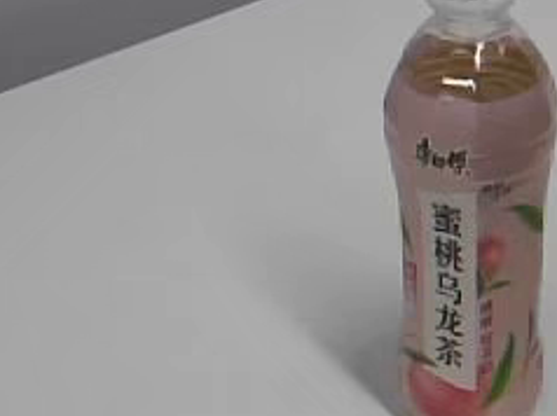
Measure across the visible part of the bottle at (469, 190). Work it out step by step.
Real size ≈ 5.3 cm
Opposite edges: (399, 190), (544, 190)
Size in the image = 544 − 399 = 145 px
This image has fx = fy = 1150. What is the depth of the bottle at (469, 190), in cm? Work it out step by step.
Distance from the camera = focal length × real size / size in the image = 1150 × 5.3 / 145 = 42.0 cm
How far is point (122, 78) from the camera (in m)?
0.76
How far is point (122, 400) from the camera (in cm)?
53.1
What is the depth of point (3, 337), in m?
0.57
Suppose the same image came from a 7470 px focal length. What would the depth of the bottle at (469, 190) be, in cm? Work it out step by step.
Distance from the camera = focal length × real size / size in the image = 7470 × 5.3 / 145 = 273.0 cm
